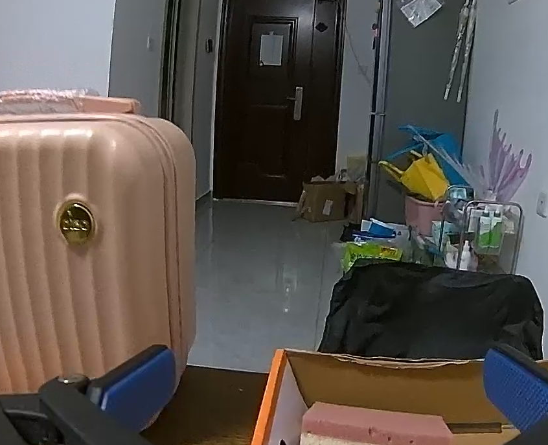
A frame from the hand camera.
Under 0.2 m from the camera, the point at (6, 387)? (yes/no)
No.
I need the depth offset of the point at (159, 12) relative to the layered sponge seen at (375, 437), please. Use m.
2.68 m.
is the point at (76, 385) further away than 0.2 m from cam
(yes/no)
No.
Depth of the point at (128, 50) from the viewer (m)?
2.59 m.
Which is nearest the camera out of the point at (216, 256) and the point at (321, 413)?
The point at (321, 413).
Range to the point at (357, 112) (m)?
4.46 m.
